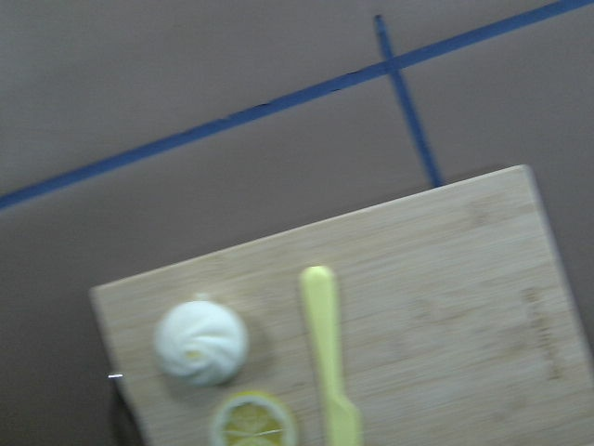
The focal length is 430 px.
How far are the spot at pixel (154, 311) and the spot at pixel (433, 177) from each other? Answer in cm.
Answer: 23.2 centimeters or so.
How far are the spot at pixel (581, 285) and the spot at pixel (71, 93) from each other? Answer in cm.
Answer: 41.8 centimeters or so.
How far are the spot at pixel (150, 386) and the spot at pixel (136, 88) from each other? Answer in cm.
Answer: 22.5 centimeters or so.
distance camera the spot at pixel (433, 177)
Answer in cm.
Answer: 32.8 centimeters, roughly.
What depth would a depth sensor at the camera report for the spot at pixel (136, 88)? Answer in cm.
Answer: About 33.3 centimeters from the camera.
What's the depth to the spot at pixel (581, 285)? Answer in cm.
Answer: It's roughly 32.5 centimeters from the lens.
